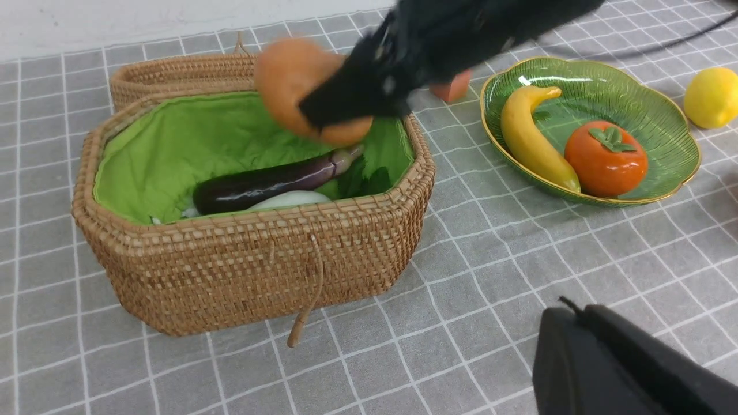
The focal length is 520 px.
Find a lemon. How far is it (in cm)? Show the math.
Position in the image: (712, 97)
Endpoints: (710, 68), (710, 129)
Size in pixels = 129 − 68 = 61 px
Real size ≈ 8.0 cm
Distance from the camera = focal length × real size / size in pixels = 520 × 8.0 / 61 = 68.2 cm
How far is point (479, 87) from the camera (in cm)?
73.2
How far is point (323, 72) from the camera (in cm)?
35.3
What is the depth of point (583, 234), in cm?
56.8
